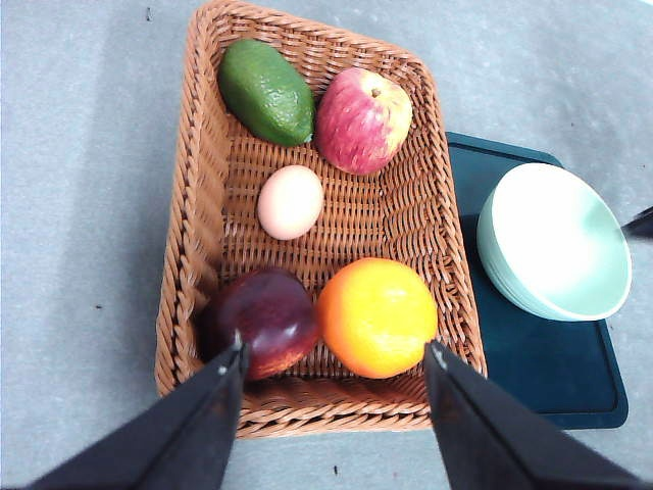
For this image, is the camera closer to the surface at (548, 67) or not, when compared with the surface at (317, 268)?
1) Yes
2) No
2)

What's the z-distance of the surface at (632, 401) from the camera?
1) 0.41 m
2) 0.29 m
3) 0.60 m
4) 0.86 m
1)

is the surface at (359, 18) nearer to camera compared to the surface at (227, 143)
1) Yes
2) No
2)

